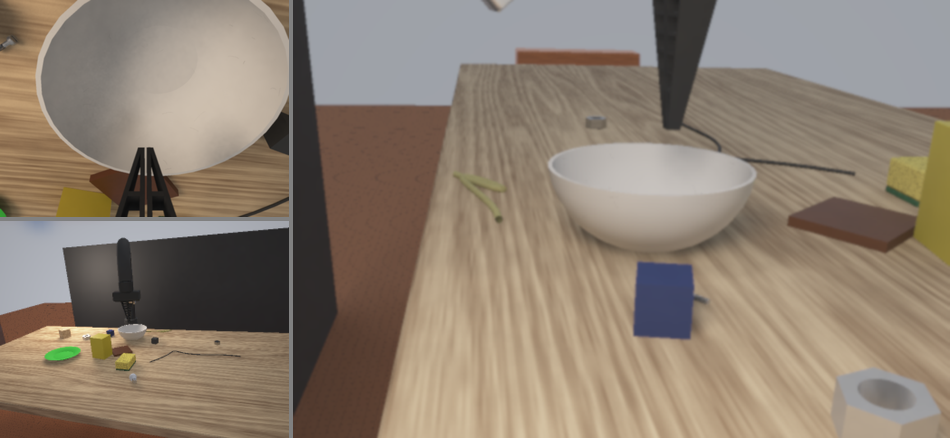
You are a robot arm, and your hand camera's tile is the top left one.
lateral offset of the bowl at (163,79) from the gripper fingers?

right 1.6cm

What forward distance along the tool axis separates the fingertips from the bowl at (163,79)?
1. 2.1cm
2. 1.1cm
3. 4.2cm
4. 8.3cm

4

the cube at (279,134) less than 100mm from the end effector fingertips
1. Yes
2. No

2

